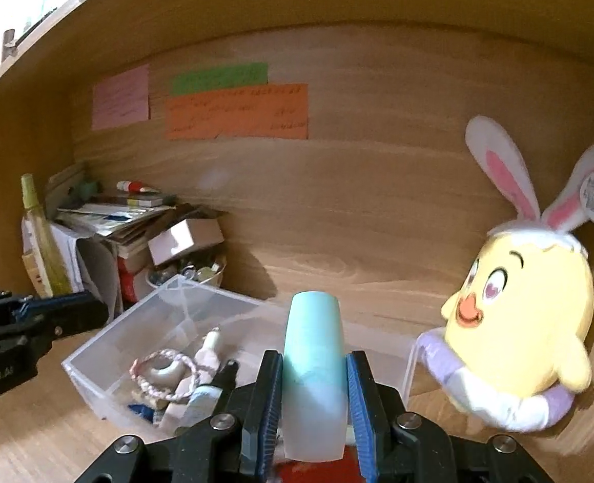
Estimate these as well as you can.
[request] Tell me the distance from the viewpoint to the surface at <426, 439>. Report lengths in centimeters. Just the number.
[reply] 6.2
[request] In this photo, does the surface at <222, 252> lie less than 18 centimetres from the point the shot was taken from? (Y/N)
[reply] N.
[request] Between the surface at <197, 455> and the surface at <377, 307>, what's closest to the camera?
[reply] surface at <197, 455>
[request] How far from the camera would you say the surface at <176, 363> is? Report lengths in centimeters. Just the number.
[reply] 27.0
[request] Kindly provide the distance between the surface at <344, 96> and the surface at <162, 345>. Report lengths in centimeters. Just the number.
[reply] 32.7
